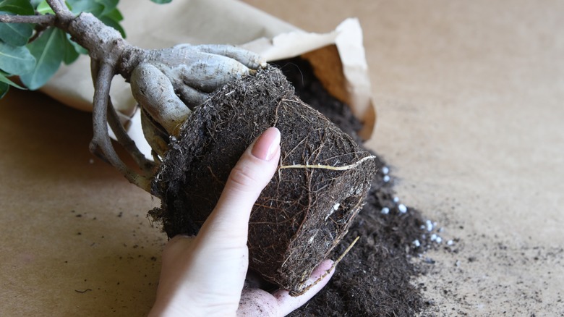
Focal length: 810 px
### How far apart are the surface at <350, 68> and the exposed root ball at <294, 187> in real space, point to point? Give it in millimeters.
193 millimetres

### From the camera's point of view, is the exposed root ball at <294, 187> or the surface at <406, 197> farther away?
the surface at <406, 197>

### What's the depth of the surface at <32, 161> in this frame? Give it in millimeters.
516 millimetres

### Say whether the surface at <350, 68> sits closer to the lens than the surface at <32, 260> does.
no

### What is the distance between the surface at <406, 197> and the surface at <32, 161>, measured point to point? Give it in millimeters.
238 millimetres

